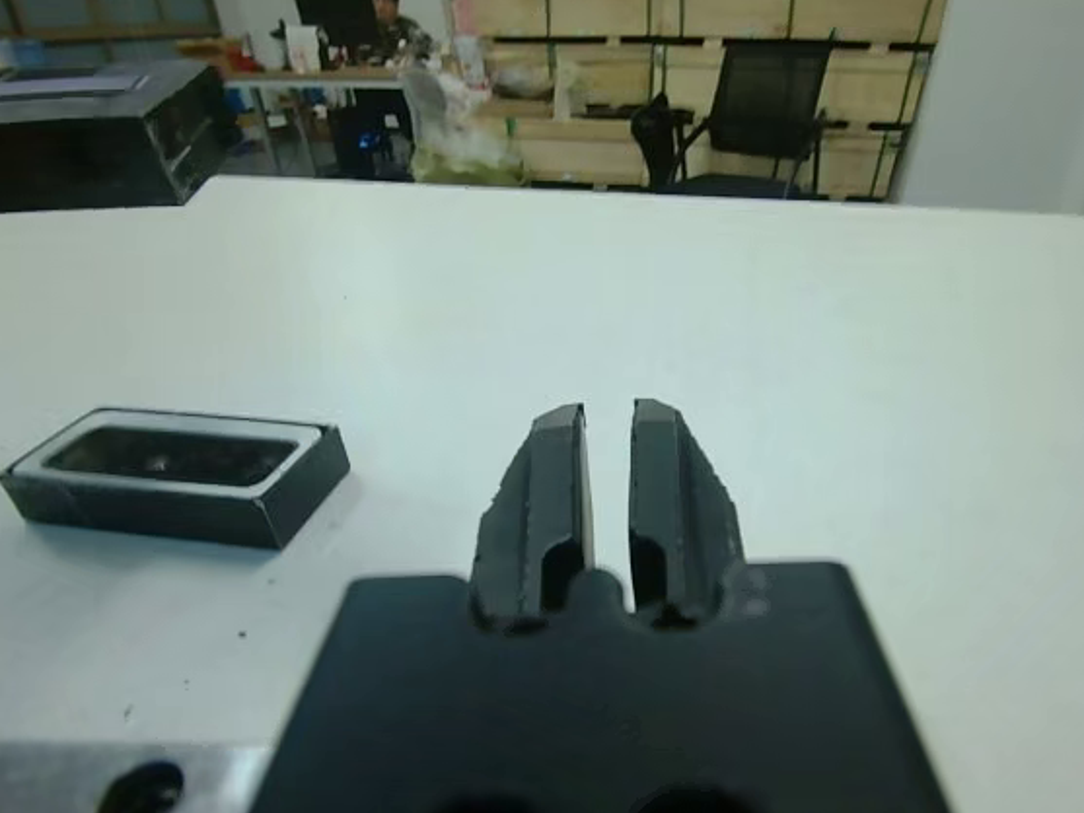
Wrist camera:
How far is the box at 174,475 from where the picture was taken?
I'd say 19.9 centimetres.

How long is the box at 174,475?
Looks like 11.1 centimetres.

